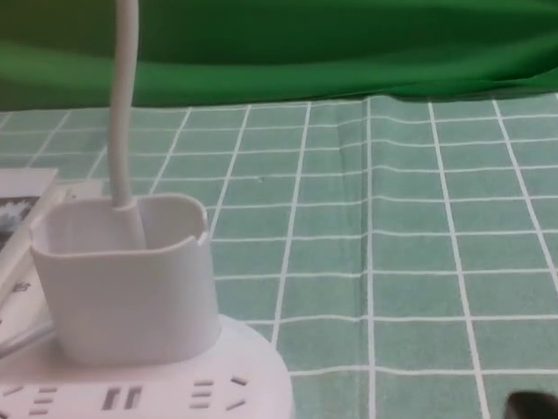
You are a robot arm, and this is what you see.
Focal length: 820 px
Is point (3, 24) nearer to the point the photo was taken from than point (127, 412)?
Answer:
No
Estimate the camera's range to point (33, 114).
Answer:
Roughly 671 millimetres
From where this photo was taken, how far away is point (360, 375)?
Answer:
Roughly 373 millimetres
